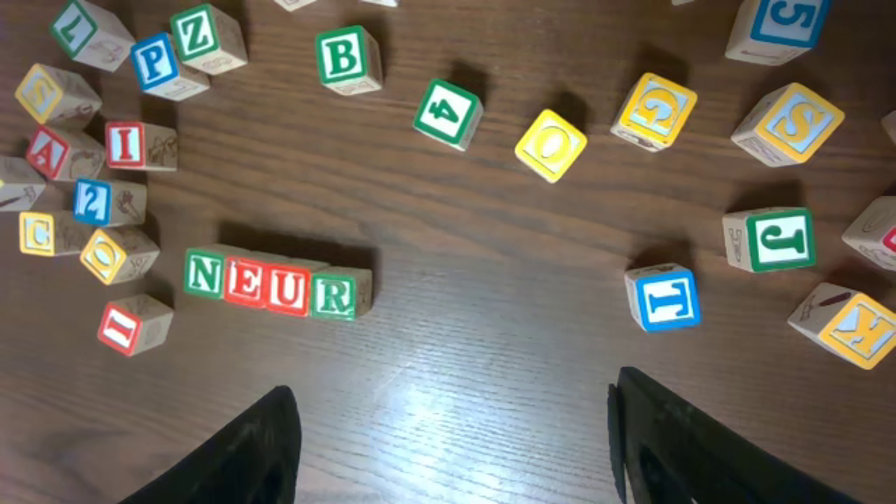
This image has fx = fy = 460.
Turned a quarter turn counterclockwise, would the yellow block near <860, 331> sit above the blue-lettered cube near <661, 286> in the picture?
yes
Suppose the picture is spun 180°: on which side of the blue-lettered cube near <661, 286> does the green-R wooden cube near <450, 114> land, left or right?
right
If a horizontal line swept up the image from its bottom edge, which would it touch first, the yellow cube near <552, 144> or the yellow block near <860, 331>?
the yellow block
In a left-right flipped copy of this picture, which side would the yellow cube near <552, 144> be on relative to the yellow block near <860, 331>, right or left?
right
